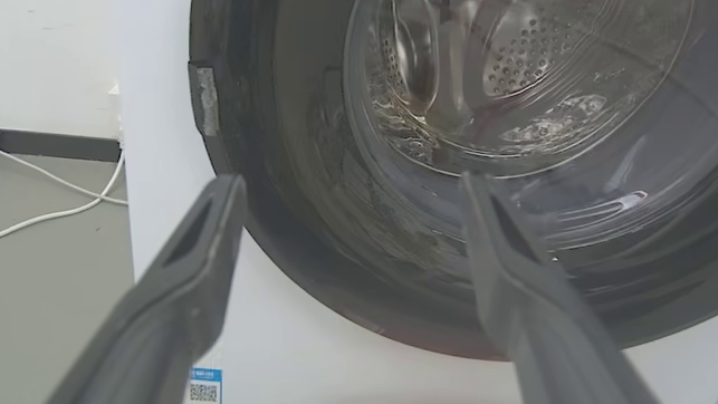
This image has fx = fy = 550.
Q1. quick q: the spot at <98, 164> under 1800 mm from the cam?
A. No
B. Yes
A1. B

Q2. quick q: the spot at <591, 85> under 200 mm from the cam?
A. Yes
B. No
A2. B

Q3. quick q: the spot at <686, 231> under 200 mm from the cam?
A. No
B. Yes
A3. A

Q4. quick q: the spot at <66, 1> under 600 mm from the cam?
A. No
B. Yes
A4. A

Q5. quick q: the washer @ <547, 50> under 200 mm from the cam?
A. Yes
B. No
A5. B

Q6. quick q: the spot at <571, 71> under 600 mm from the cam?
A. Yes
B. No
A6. A

